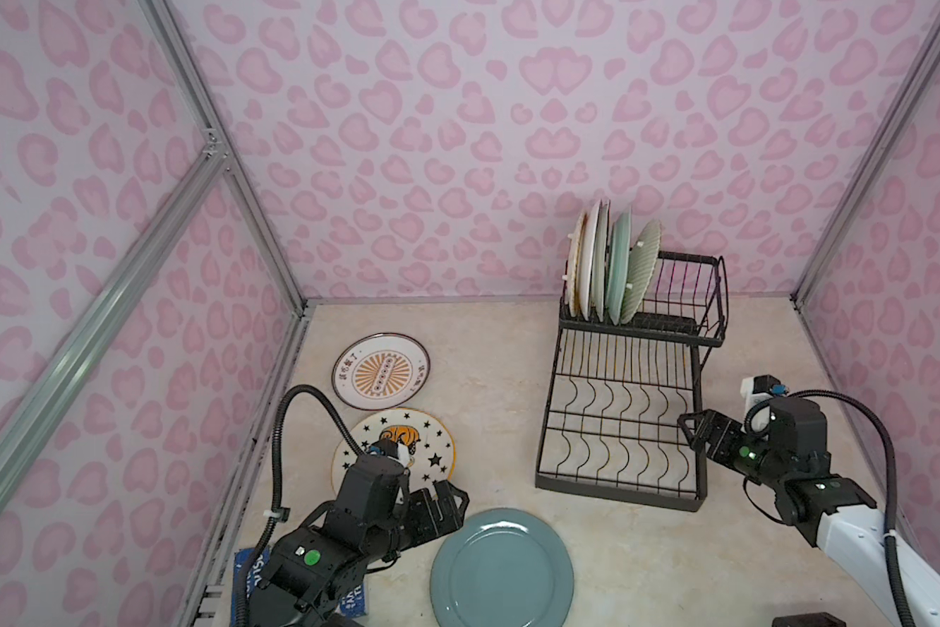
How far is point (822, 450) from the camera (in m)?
0.641
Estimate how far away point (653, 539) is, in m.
0.879
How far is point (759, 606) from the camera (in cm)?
81.4
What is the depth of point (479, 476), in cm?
95.1
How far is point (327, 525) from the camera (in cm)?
58.0
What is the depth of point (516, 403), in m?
1.050
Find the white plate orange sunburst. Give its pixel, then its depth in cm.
(374, 371), 109.4 cm
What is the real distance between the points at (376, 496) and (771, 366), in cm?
86.7
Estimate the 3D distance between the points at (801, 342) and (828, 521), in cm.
67.5
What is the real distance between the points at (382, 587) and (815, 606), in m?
0.673
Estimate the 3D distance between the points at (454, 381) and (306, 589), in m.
0.601
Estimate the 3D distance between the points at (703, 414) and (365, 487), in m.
0.486
